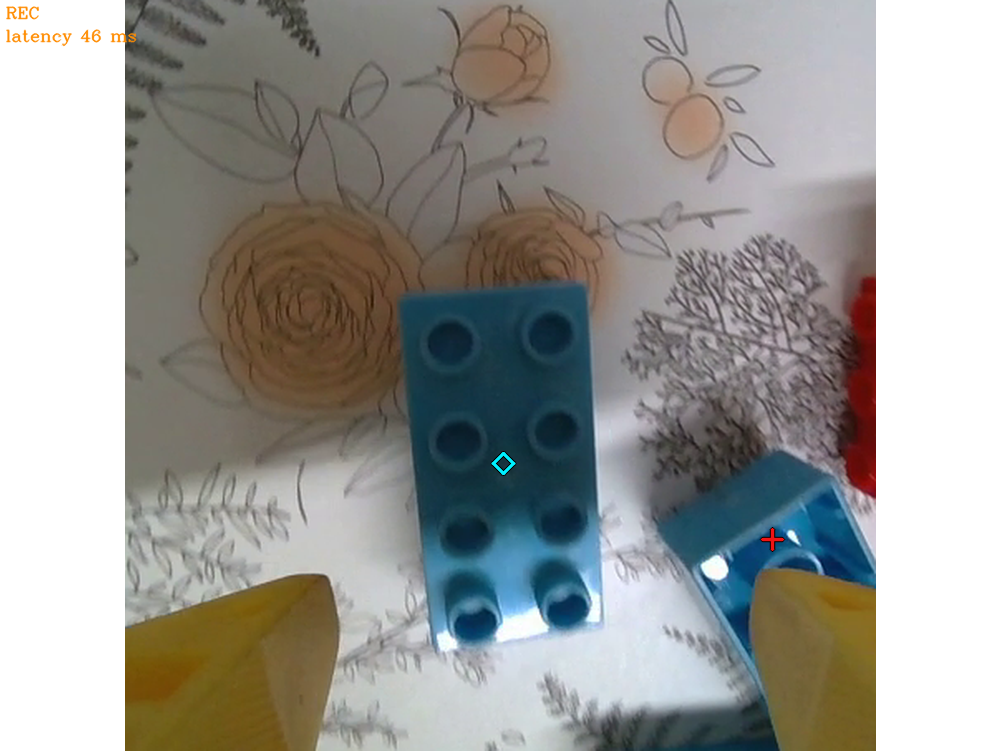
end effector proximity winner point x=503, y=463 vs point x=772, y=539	point x=503, y=463
